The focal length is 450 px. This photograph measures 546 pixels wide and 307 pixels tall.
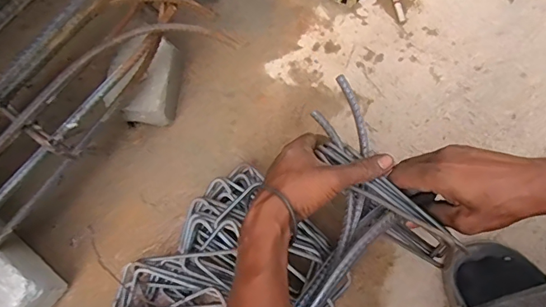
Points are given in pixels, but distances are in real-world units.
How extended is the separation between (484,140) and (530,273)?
6.45 inches

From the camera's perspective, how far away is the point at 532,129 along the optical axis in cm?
54.9

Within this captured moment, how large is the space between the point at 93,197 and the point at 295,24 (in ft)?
1.129

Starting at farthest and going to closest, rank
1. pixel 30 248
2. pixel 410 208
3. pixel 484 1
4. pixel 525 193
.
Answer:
pixel 484 1 → pixel 30 248 → pixel 410 208 → pixel 525 193

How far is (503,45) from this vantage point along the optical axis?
22.82 inches

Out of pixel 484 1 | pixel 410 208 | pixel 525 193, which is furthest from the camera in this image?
pixel 484 1

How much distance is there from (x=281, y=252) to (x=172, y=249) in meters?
0.243

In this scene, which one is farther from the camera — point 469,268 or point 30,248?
point 30,248

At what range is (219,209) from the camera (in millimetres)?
495

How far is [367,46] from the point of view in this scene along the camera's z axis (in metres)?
0.590

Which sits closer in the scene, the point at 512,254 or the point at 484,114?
the point at 512,254

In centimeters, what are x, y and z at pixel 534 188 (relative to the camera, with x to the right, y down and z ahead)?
(20.7, 2.8, 34.3)

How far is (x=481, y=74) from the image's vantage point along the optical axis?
569 mm

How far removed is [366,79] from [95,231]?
387mm

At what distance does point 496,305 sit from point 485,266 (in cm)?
4.3

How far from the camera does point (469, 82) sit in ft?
1.864

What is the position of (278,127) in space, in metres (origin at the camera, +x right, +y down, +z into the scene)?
(0.008, -0.034, 0.568)

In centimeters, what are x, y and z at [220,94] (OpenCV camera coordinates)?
(-6.8, -7.8, 58.9)

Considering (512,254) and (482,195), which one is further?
(512,254)

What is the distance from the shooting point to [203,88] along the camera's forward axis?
59.2cm

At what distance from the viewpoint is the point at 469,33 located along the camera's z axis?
0.583 metres

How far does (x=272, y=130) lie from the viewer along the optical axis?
56.8cm

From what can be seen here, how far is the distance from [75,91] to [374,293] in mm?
459
